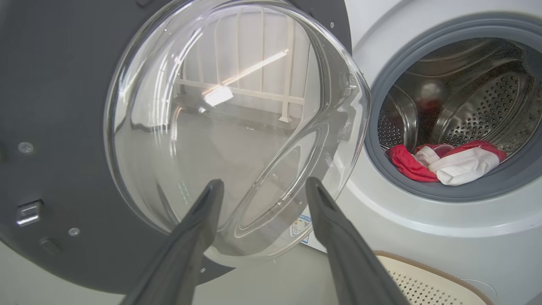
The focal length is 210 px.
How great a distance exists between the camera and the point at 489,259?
0.447m

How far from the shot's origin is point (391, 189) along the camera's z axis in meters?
0.498

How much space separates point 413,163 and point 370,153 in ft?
0.380

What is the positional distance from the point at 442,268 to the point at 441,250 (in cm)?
6.2

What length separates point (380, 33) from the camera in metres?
0.369

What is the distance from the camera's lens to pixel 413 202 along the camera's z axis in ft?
1.594

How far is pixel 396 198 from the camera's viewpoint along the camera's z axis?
0.499 m

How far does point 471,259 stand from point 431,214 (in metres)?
0.146

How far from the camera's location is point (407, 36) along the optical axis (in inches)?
13.79

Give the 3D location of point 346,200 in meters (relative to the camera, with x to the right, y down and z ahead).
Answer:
(0.200, 0.095, 0.546)

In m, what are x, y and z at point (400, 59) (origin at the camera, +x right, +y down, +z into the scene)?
(0.244, -0.198, 0.378)

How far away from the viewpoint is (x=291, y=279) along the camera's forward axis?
57.8cm

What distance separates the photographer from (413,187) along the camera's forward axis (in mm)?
475

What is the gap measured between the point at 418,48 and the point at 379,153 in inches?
8.66

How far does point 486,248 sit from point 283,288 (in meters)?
0.490

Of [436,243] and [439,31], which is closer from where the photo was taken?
[439,31]

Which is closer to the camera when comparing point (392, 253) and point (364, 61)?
point (364, 61)

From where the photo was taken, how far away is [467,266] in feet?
1.567

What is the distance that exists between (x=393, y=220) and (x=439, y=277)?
177mm

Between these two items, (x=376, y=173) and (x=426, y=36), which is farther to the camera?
(x=376, y=173)

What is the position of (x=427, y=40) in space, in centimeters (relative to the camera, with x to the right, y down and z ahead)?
(27.4, -21.9, 34.6)
